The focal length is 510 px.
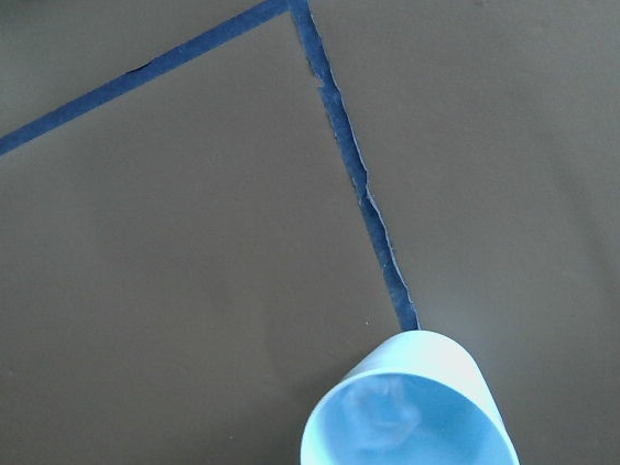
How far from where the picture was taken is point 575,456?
241 millimetres

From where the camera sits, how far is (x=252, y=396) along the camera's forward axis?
0.28 meters

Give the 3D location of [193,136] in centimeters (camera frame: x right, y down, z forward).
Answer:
(-6.4, -5.3, 27.8)

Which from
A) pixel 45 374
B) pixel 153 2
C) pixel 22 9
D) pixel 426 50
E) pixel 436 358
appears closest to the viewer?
pixel 436 358

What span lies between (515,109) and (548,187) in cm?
3.9

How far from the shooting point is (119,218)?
29.6cm

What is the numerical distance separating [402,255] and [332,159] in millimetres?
60

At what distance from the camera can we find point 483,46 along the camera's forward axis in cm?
23.4

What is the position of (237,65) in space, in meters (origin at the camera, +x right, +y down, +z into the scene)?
(-0.038, -0.087, 0.267)

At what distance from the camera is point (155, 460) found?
306mm

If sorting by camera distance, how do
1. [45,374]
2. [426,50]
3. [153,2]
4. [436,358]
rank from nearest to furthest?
[436,358]
[426,50]
[153,2]
[45,374]

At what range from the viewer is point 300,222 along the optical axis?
10.49 inches

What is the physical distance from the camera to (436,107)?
242 mm

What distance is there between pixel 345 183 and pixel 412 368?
4.30 inches

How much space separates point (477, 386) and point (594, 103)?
13.3 cm

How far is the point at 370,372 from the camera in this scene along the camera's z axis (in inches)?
6.98

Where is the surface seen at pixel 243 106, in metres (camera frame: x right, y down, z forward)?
(-0.035, -0.066, 0.268)

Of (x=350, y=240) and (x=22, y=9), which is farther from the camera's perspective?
(x=22, y=9)

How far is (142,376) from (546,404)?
22.1cm

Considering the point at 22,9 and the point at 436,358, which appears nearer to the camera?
the point at 436,358

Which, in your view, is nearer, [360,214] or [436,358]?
[436,358]

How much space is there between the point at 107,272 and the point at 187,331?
6.1cm

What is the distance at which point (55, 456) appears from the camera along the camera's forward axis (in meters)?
0.33
